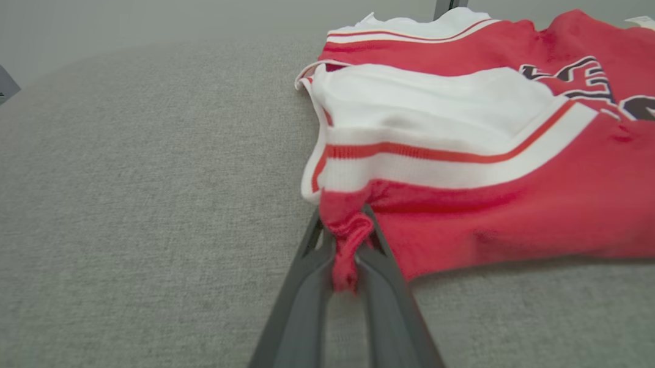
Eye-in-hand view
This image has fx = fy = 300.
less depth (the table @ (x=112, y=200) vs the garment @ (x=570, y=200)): the garment
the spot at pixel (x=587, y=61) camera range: 18.4 centimetres
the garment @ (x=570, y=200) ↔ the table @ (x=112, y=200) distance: 21.7 centimetres
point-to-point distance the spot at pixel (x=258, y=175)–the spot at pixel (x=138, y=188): 6.4 centimetres
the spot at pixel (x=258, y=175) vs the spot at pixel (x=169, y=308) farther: the spot at pixel (x=258, y=175)
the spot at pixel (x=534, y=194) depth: 12.0 centimetres
